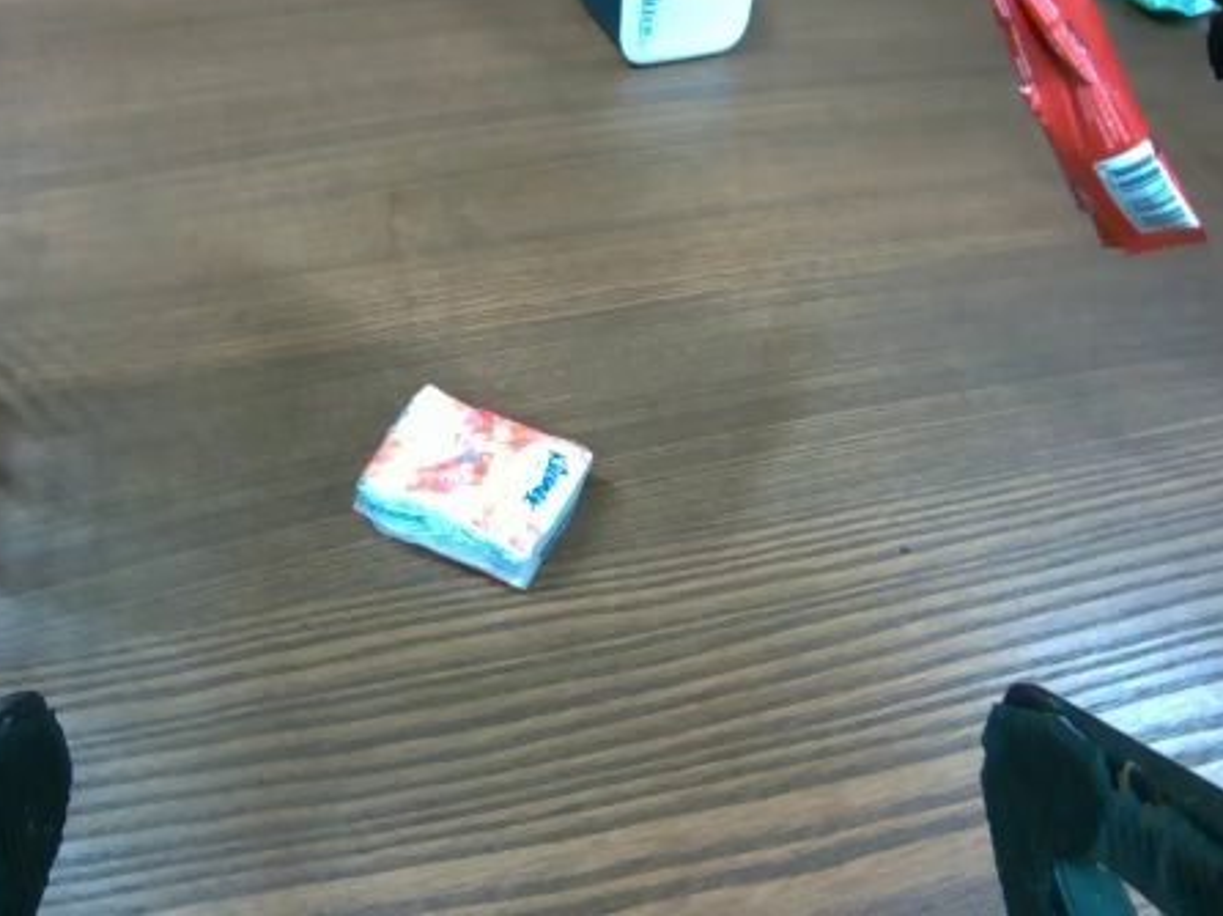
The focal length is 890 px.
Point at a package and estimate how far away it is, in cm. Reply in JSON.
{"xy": [467, 489], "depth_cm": 31.2}
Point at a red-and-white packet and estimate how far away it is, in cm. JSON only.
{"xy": [1084, 105], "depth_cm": 24.1}
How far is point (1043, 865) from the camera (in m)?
0.082
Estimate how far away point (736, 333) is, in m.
0.406
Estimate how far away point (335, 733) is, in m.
0.287
